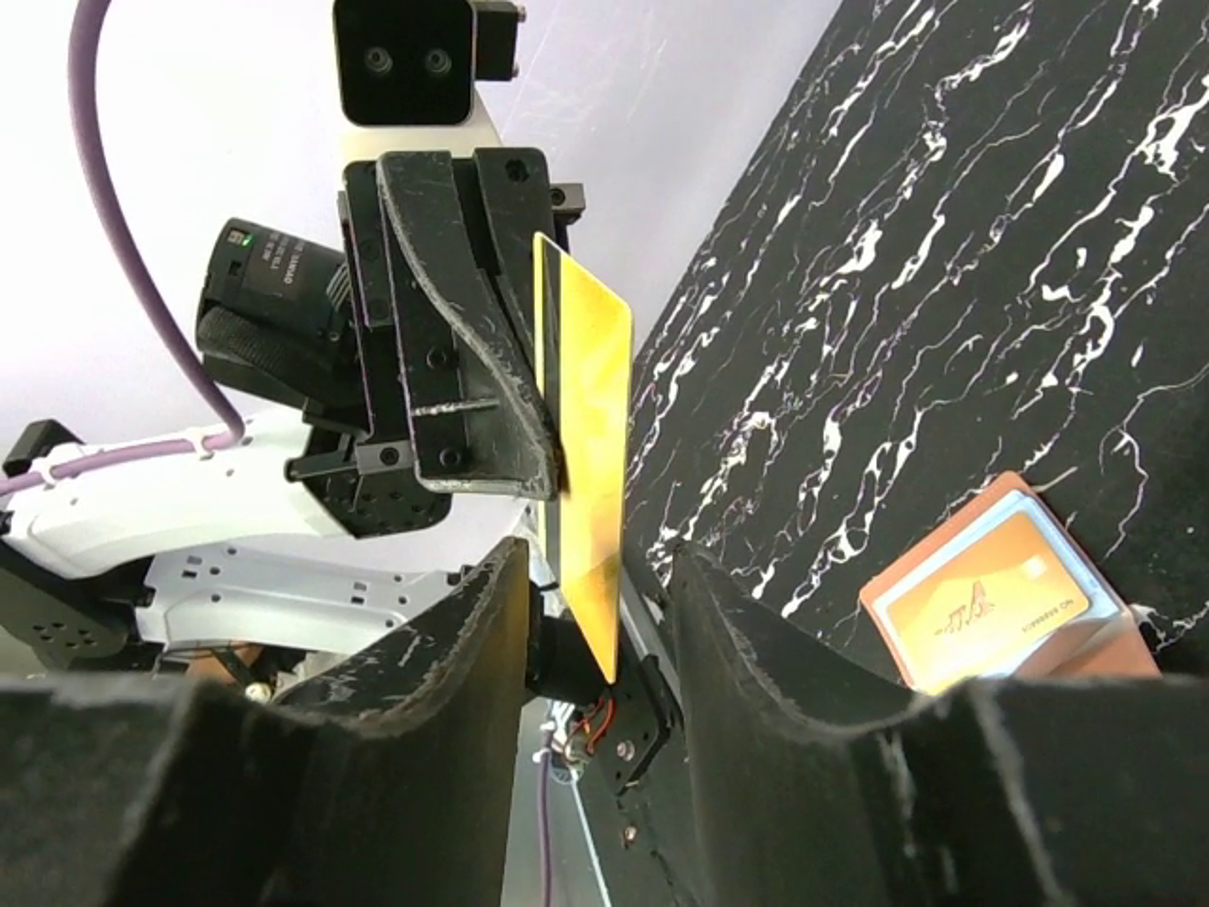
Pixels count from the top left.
<question>Determine the physical width of the gold credit card at (1005,594).</question>
<answer>About 5.0 cm across.</answer>
<question>Please, the length of the gold credit card at (1005,594)?</question>
<answer>Maybe 8.7 cm.</answer>
